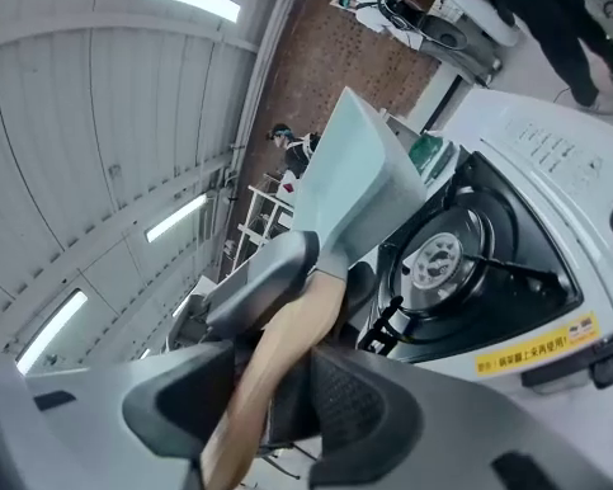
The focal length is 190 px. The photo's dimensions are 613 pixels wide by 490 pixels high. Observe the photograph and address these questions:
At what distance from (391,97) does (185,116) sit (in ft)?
9.321

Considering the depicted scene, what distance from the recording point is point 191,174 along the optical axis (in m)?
2.607

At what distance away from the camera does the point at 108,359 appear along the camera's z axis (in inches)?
84.08

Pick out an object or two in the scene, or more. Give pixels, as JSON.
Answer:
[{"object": "wooden handle", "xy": [287, 344]}]

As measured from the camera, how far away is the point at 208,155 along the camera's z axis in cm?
294.2

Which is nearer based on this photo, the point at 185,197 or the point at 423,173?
the point at 423,173

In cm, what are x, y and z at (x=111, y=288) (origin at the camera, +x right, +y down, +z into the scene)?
(-284.0, 64.1, 190.9)

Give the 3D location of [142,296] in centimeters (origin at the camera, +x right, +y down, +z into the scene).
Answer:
(-302.2, 96.4, 272.2)

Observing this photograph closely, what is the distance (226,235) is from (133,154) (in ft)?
10.313

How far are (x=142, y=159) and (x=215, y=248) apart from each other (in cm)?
321.4

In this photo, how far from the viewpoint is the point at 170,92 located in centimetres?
149.3

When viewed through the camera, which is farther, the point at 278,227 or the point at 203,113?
the point at 278,227

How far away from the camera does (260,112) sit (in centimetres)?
290.8

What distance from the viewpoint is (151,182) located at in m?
1.960

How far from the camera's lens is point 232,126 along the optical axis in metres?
3.123

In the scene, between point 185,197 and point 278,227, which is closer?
point 185,197

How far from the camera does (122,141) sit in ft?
4.143

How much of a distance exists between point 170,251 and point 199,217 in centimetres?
92.8
